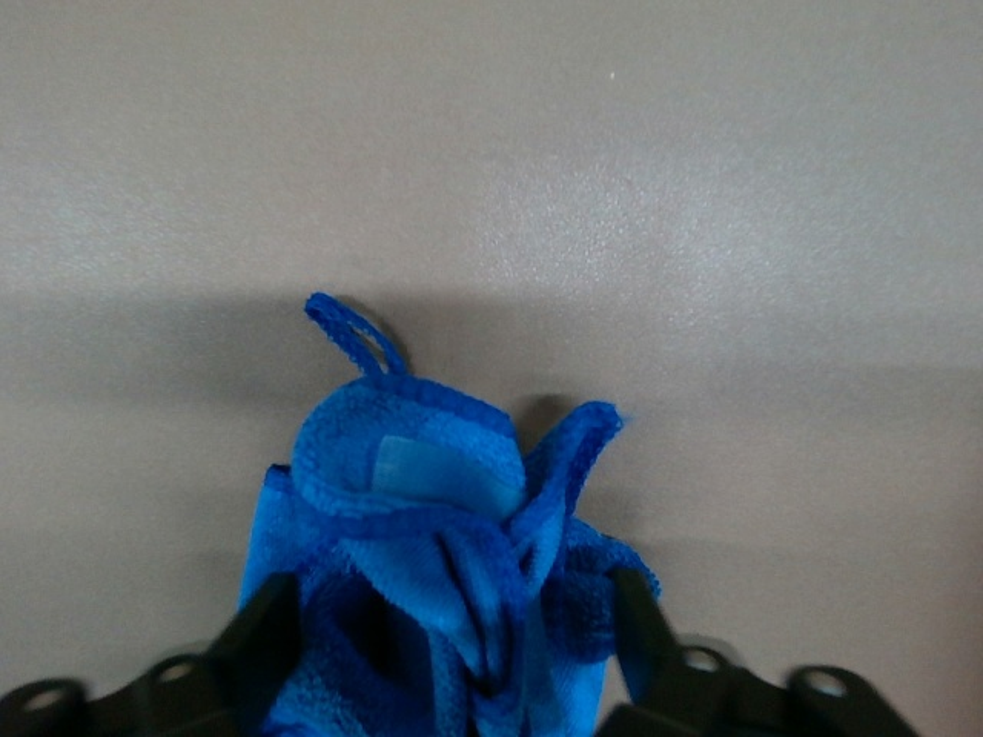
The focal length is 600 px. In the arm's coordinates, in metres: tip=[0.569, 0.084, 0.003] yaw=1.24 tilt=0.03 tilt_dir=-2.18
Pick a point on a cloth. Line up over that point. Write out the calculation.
Cloth: pixel (444, 568)
Where the gripper would land: (455, 587)
Error right in the picture ≈ 0.003 m
Error up in the picture ≈ 0.026 m
Picture right, in the arm's axes = (cos(yaw), sin(yaw)) = (cos(1.24), sin(1.24)) = (0.325, 0.946)
Picture up, in the arm's axes = (-sin(yaw), cos(yaw)) = (-0.946, 0.325)
Move = error right × picture right + error up × picture up = 0.003 × (0.325, 0.946) + 0.026 × (-0.946, 0.325) = (-0.024, 0.011) m
New position = tip + move = (0.569, 0.084) + (-0.024, 0.011) = (0.545, 0.095) m
Distance to move = √((-0.024)² + 0.011²) = 0.026 m
Lined up before the move (within 0.02 m)? 0.026 ≥ 0.02, so no
